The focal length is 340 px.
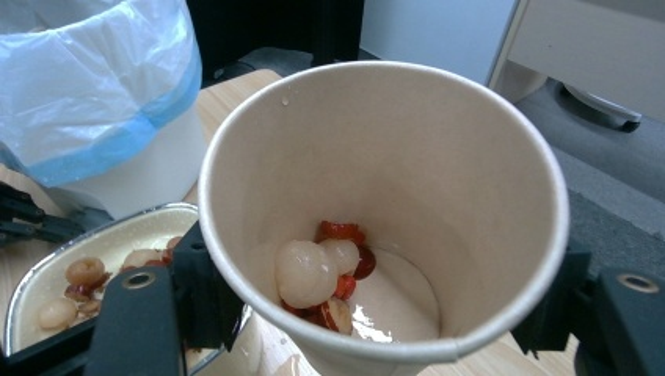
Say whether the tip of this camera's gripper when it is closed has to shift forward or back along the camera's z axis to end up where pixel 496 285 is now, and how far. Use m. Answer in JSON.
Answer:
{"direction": "back", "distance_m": 0.033}

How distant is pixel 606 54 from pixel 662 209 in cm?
61.4

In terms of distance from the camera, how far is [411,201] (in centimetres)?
13.4

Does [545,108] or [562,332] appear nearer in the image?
[562,332]

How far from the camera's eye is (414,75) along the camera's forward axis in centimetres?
9.3

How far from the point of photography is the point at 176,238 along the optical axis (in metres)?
0.28

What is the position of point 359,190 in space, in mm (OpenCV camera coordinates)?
(12, 1, 143)

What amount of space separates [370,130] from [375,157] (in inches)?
0.54

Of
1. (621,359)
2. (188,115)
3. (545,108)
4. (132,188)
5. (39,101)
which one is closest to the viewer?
(621,359)

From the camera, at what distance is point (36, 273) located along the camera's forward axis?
0.24 meters

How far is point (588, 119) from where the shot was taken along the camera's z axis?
159.9 cm

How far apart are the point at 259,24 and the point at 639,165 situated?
1787 millimetres

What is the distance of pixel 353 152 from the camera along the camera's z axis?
0.12m

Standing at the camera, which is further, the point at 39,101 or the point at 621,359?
the point at 39,101

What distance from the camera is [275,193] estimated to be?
0.11 metres

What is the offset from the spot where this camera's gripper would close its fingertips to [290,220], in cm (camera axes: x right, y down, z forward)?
(-2.4, 0.6, 1.9)

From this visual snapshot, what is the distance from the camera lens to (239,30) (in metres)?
1.61

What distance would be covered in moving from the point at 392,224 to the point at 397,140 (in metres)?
0.05

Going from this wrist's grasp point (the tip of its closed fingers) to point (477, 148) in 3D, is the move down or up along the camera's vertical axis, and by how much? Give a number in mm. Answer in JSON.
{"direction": "up", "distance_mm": 17}

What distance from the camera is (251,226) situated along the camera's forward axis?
0.311ft

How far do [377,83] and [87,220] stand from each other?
447 millimetres

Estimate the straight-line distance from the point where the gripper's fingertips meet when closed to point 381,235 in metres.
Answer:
0.05

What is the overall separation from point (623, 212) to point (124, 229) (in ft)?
5.06

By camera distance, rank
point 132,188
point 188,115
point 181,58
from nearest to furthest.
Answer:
point 181,58 < point 132,188 < point 188,115

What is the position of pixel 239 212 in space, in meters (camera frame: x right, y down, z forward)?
(-0.024, 0.006, 0.087)

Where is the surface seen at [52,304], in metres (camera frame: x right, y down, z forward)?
(-0.192, 0.080, 0.232)

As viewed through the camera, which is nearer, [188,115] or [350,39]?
[188,115]
